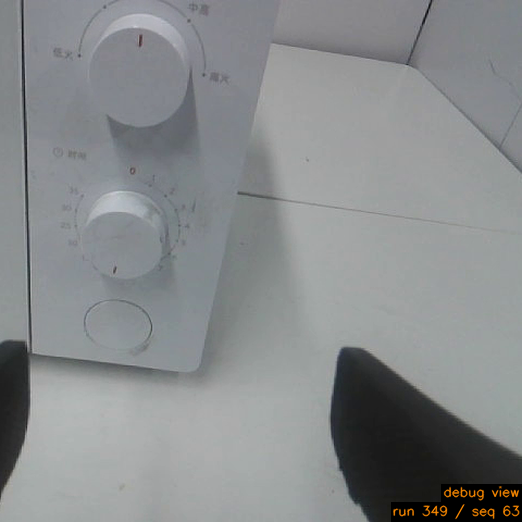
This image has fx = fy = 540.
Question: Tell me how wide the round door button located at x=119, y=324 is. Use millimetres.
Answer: 34 mm.

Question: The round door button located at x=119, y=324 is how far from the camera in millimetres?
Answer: 280 mm.

